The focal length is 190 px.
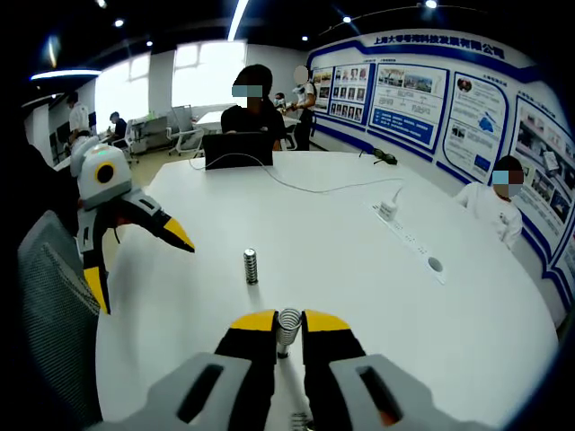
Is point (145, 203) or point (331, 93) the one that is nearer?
point (145, 203)

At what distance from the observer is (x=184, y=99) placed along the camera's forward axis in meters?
3.012

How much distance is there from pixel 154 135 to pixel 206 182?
161.94 inches

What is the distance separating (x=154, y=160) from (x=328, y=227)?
3.847m

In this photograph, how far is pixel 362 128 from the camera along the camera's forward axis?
248.8 cm

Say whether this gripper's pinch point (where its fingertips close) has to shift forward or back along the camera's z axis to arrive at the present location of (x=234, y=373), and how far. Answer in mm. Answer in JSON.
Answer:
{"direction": "back", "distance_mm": 80}

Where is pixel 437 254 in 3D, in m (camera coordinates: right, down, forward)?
(0.326, 0.071, 0.322)

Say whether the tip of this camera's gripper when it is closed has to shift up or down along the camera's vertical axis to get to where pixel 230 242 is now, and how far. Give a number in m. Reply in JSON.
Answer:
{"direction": "up", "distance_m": 0.028}

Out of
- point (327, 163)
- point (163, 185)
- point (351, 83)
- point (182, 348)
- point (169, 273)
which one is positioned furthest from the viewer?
point (351, 83)

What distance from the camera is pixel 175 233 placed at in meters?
0.187

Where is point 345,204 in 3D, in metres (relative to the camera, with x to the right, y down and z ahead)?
(0.133, -0.044, 0.447)

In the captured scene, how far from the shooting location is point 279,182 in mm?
511

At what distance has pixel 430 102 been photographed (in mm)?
1324

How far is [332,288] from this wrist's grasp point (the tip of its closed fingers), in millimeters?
139

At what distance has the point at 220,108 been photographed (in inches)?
136.21

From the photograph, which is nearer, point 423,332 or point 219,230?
point 423,332

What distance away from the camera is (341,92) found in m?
2.648

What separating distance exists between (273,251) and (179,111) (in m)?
2.380

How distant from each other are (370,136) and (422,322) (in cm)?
278.0

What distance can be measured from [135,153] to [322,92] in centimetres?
436.4

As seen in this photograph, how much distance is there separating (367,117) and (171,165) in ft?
8.888

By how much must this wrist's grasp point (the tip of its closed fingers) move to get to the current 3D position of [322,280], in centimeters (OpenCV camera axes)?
(4.1, 2.1, 13.4)

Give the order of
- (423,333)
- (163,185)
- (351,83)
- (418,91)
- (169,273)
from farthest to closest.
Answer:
(351,83) → (418,91) → (163,185) → (169,273) → (423,333)

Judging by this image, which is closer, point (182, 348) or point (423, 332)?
point (182, 348)

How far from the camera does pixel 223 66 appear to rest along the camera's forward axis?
2875 millimetres

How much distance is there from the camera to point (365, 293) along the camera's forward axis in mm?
245

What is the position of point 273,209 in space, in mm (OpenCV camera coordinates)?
(-36, -27, 396)
